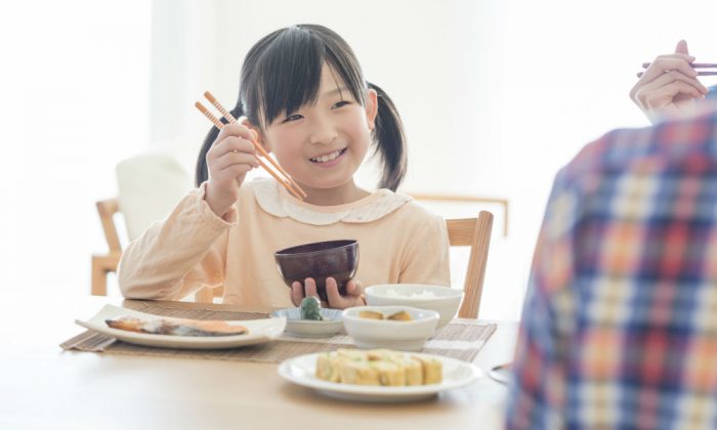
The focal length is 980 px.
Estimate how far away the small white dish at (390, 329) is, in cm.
109.6
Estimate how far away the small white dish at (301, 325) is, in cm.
121.3
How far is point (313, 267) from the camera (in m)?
1.336
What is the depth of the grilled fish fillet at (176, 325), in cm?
116.1
